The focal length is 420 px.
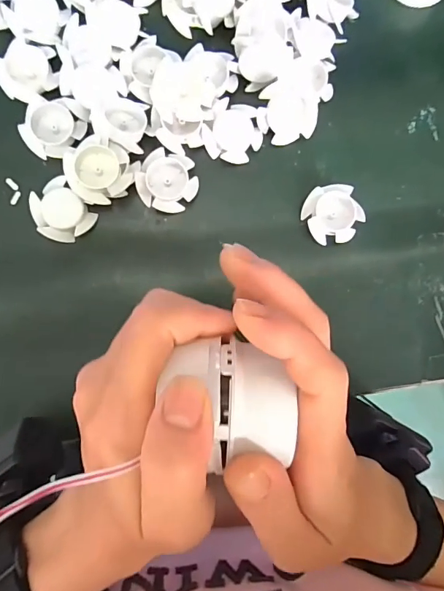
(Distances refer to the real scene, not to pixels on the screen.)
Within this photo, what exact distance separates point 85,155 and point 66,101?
3.7cm

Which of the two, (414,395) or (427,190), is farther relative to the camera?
(414,395)

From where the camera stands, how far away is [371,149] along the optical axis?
11.93 inches

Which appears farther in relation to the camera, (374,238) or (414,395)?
(414,395)

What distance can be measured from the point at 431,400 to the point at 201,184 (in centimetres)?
101.0

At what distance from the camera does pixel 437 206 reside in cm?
30.8

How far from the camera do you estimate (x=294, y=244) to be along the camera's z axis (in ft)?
0.974

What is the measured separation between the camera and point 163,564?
0.247 m

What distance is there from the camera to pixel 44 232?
27.5cm

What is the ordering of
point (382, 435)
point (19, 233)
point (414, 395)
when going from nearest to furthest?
point (382, 435)
point (19, 233)
point (414, 395)

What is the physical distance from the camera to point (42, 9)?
0.916ft

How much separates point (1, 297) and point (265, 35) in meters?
0.243

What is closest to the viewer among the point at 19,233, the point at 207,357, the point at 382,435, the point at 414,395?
the point at 207,357

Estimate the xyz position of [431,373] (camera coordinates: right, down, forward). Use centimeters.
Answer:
(15.1, 5.7, 30.2)

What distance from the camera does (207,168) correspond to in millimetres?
295

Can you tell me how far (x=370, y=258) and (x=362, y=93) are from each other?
0.392 feet

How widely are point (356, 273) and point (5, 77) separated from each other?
27.3cm

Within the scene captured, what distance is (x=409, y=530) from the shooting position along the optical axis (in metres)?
0.222

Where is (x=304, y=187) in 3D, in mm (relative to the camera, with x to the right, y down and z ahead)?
(59, -78, 300)

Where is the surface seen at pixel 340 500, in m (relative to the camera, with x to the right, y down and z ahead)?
(0.046, 0.080, 0.164)

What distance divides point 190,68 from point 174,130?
40 mm

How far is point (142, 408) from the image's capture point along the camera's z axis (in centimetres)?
14.4

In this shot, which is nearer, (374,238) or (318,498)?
(318,498)
